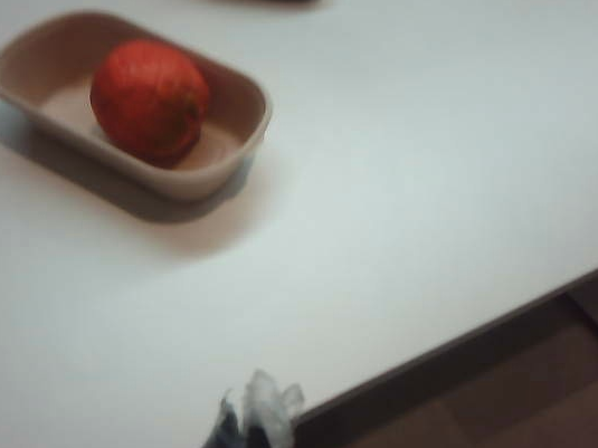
The point at column 264, row 273 — depth? Roughly is fine. Answer in a sentence. The point at column 264, row 273 appears at a camera distance of 322 mm.
Which is nearest the camera out of the point at column 7, row 107 and the point at column 341, row 274? Answer in a sentence. Between the point at column 7, row 107 and the point at column 341, row 274, the lens is nearest to the point at column 341, row 274.
camera to the point at column 322, row 332 distance pls
Roughly is fine. Answer in a sentence. The point at column 322, row 332 is at a depth of 303 mm.
What's the camera depth reading for the point at column 260, row 193? Roughly is fine. Answer in a sentence. From the viewpoint of this photo, the point at column 260, row 193 is 360 mm away.
camera to the point at column 139, row 278 distance pls
Roughly is fine. Answer in a sentence. The range from the camera to the point at column 139, row 278 is 310 mm.
What is the Euclidean distance between the point at column 341, row 274 and the point at column 322, row 332? Roughly is fine. Answer in a sentence. The actual distance between the point at column 341, row 274 and the point at column 322, row 332 is close to 43 mm.
Tell me the distance from the camera to the point at column 453, row 314. Roughly is fine. Answer in a sentence. The camera sees the point at column 453, row 314 at a depth of 321 mm.
